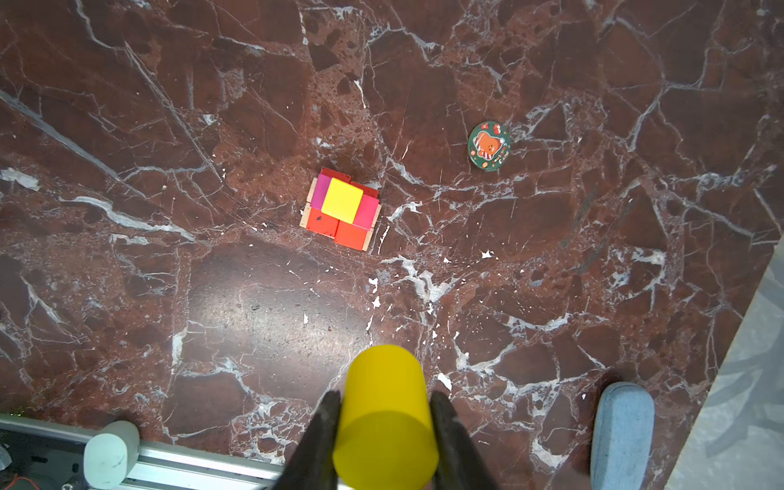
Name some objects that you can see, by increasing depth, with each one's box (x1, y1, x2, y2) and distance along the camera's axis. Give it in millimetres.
- colorful block stack: [300, 168, 381, 251], 242 mm
- green round tin: [468, 121, 510, 172], 306 mm

